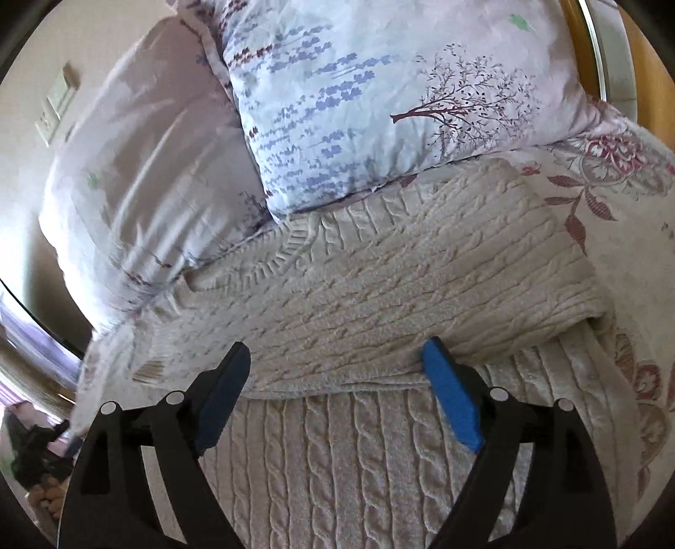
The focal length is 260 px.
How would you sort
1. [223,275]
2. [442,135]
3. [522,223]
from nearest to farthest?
[522,223] → [442,135] → [223,275]

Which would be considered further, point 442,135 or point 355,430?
point 442,135

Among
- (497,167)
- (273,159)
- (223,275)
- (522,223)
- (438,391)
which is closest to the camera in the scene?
(438,391)

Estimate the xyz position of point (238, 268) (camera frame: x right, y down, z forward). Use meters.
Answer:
(-0.101, -0.006, 0.252)

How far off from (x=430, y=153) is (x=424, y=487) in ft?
0.755

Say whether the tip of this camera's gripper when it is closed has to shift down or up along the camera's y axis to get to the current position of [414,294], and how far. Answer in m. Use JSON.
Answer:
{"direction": "up", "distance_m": 0.025}

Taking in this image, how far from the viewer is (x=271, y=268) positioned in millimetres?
224

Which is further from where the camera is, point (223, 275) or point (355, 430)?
point (223, 275)

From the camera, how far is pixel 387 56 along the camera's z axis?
0.489 feet

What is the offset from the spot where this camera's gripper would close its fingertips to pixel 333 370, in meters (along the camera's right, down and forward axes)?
(-0.003, 0.015, 0.005)

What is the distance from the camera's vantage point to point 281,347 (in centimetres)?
16.1

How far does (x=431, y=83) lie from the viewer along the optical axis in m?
0.153

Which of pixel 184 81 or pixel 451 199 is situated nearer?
pixel 451 199

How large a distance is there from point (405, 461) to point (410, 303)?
0.271ft

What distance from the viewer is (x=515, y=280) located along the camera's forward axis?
0.110 m

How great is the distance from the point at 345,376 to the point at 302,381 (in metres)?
0.027

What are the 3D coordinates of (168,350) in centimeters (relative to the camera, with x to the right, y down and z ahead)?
(-17.6, 7.9, 22.1)

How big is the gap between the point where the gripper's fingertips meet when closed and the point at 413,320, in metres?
0.041

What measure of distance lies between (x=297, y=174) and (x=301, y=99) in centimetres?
7.1

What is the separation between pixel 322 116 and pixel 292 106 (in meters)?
0.031

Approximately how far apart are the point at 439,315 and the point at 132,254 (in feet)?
1.141

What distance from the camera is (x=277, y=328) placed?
0.567ft

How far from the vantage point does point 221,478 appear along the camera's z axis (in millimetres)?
112

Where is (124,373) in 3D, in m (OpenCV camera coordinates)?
(-0.289, 0.134, 0.244)

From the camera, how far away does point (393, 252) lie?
0.549 ft

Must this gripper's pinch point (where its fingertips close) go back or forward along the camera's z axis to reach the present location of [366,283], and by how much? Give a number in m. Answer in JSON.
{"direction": "forward", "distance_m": 0.034}

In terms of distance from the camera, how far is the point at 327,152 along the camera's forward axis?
204 millimetres
